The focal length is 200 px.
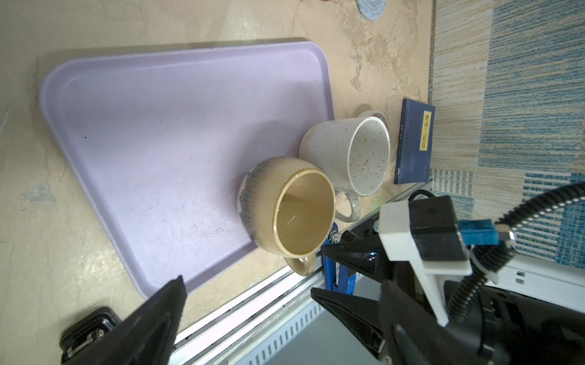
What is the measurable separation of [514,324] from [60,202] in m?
0.366

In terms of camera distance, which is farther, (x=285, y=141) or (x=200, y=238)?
(x=285, y=141)

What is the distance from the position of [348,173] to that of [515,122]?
0.535 m

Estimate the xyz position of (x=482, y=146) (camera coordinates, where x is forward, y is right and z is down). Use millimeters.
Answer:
(521, 517, -72)

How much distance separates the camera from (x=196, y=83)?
0.693 feet

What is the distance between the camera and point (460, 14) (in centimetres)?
50.3

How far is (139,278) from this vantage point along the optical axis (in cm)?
19.9

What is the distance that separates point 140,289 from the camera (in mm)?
194

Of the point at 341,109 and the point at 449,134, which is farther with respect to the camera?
the point at 449,134

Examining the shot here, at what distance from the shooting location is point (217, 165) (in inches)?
9.24

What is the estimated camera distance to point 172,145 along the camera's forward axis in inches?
8.09

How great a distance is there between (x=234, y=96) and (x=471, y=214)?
705 mm

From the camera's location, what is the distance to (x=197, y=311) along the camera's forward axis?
0.806 feet

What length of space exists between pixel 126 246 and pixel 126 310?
64 millimetres

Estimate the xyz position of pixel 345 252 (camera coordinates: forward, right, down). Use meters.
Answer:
(0.235, 0.074, 0.082)

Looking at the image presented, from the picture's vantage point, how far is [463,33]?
506mm

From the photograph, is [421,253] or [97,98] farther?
[97,98]

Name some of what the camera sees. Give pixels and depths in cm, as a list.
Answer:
- blue book [415, 142]: 50.3 cm
